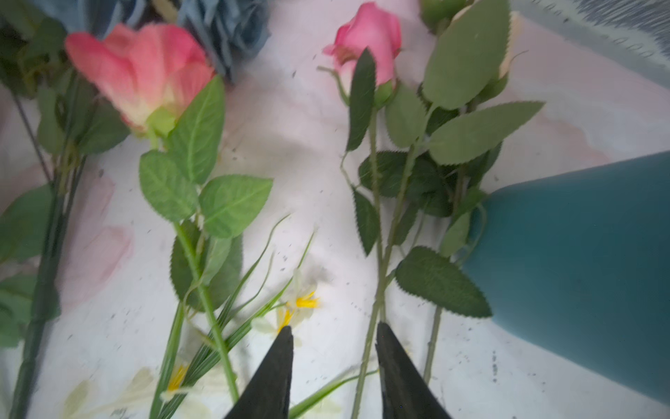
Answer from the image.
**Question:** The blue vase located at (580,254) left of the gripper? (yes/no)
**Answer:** No

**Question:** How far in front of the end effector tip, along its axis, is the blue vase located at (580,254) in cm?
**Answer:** 1.2

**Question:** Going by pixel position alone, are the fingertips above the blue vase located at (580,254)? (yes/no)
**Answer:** No

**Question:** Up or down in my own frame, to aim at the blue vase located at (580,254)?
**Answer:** up

